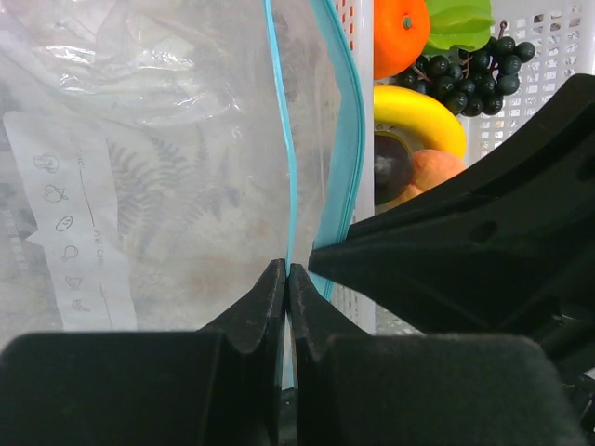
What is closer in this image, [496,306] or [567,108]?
[567,108]

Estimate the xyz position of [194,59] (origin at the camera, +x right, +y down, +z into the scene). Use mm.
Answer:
(-70, -122, 265)

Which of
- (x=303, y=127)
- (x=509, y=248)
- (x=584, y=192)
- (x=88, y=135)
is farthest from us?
(x=303, y=127)

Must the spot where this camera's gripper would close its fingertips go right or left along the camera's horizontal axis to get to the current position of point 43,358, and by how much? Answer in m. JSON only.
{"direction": "left", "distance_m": 0.021}

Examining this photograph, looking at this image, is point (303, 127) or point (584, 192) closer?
point (584, 192)

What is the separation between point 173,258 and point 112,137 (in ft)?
0.32

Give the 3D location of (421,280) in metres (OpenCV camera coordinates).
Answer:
(0.053, 0.022, 0.146)

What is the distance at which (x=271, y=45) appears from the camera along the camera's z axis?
0.28 metres

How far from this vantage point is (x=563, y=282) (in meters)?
0.11

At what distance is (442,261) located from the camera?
134mm

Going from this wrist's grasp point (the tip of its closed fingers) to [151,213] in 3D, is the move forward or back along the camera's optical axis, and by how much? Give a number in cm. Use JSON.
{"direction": "forward", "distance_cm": 12.1}

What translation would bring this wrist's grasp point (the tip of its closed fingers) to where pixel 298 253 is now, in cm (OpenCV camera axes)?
(0.9, 0.6, 18.5)

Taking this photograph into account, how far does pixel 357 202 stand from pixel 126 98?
172 millimetres

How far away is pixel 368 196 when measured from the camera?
229 mm

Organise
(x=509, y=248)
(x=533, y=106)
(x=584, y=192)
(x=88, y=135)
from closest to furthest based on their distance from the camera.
(x=584, y=192), (x=509, y=248), (x=88, y=135), (x=533, y=106)

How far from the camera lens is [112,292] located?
0.27m

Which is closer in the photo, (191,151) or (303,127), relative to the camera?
(191,151)

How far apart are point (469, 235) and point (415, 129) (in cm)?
22.8

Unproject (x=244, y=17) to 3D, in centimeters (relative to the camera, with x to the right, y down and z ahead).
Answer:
(-3.4, -16.0, 27.6)

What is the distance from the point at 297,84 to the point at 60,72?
17.1 centimetres

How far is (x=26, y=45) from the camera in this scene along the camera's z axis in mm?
220

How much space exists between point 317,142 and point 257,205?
0.256 feet

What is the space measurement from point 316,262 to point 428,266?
48mm

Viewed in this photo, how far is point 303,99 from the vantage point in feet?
1.02

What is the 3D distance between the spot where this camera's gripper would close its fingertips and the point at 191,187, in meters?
0.16

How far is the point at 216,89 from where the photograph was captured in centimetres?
27.6

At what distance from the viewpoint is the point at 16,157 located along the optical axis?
0.23 m
